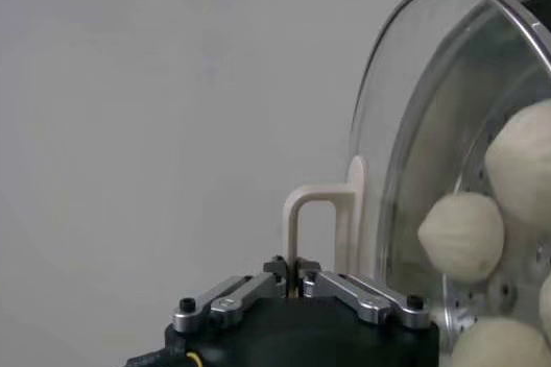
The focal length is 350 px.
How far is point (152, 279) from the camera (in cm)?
56.2
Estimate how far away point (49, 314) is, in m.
0.586
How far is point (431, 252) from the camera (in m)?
0.292
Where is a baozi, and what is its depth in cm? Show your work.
Position in the image: (462, 237)
Endpoints: (441, 272), (489, 197)
Apparent size = √((489 − 441)² + (272 − 197)²) = 89 px
Actual size ≈ 7.2 cm
Depth = focal length × actual size / apparent size = 350 × 7.2 / 89 = 28.3 cm
